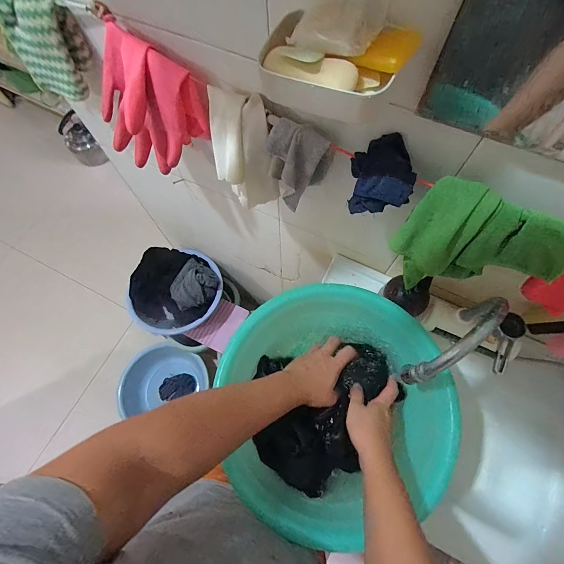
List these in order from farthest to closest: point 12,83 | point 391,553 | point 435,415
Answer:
point 12,83, point 435,415, point 391,553

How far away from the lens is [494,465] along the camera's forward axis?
0.593 metres

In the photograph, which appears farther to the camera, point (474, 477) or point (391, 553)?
point (474, 477)

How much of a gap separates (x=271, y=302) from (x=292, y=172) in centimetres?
20.2

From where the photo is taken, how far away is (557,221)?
1.041 ft

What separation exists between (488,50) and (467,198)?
54.2cm

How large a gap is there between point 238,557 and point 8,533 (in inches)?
7.48

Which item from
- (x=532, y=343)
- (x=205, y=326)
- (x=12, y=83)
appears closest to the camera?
(x=532, y=343)

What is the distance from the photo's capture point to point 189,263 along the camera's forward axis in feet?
3.429

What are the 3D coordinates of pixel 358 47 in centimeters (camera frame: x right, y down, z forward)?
(6.1, -18.8, 25.0)

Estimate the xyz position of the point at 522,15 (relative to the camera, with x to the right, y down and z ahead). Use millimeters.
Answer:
(450, -498, 583)

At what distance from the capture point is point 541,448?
54.8cm

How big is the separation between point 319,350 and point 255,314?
0.419 ft

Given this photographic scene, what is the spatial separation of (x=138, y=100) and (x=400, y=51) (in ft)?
1.140

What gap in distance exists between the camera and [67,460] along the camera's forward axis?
25.1cm

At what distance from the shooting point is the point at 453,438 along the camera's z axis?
442 mm

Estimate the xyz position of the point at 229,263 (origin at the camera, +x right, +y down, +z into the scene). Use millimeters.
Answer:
(-186, -66, 1096)

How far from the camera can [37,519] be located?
19.9 centimetres

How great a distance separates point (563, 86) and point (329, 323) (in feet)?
2.095

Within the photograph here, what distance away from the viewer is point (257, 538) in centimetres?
32.6

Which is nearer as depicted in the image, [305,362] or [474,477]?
[305,362]

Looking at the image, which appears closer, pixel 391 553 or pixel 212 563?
pixel 212 563

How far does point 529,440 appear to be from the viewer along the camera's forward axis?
0.566 m
